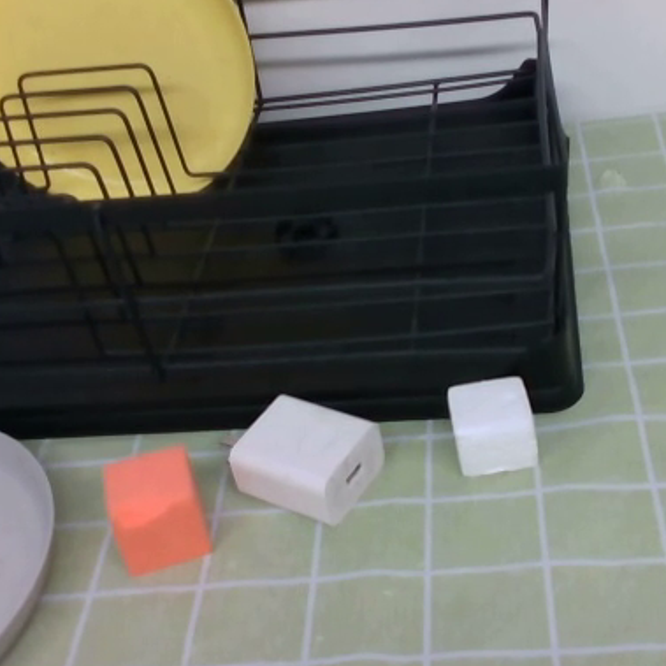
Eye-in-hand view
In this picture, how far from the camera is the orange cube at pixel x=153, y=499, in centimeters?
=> Around 45 centimeters.
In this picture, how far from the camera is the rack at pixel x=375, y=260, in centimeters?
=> Around 61 centimeters.
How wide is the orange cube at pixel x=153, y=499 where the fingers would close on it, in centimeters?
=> 4 centimeters, roughly.
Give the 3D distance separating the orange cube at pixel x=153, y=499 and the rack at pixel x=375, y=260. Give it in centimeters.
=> It's about 22 centimeters.
